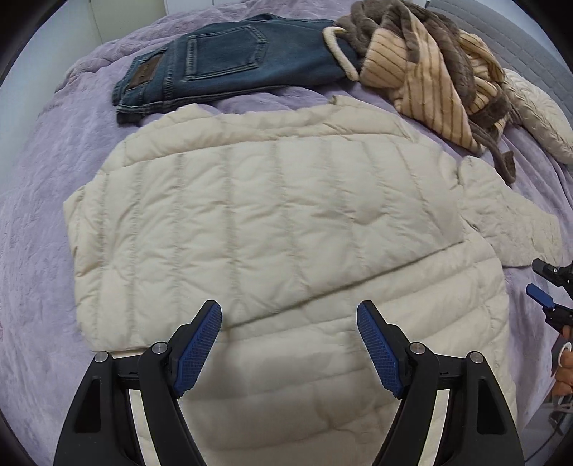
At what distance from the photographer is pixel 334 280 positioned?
14.9cm

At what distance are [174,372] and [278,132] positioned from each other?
21.9 centimetres

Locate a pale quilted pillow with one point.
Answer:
(537, 115)

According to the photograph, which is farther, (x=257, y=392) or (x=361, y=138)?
(x=361, y=138)

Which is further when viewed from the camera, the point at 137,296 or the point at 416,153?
the point at 416,153

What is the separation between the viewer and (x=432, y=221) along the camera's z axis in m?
0.176

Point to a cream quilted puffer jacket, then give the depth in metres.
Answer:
[265, 222], 0.153 metres

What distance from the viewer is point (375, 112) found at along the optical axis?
0.228 m

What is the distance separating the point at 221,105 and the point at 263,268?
0.251 metres

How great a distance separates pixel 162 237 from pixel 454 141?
16.32 inches

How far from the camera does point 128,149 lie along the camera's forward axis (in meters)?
0.173

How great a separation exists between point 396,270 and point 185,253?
0.525 feet

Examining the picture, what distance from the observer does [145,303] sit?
135mm

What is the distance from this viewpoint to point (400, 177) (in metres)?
0.181

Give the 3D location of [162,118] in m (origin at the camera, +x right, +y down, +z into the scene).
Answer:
(-0.145, -0.144, 0.193)

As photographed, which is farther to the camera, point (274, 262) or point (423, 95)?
point (423, 95)

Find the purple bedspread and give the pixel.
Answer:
(32, 251)

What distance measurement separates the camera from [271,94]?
26.3 centimetres

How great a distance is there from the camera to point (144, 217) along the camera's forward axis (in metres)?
0.148

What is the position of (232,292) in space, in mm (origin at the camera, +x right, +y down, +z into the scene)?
(-36, 32, 139)
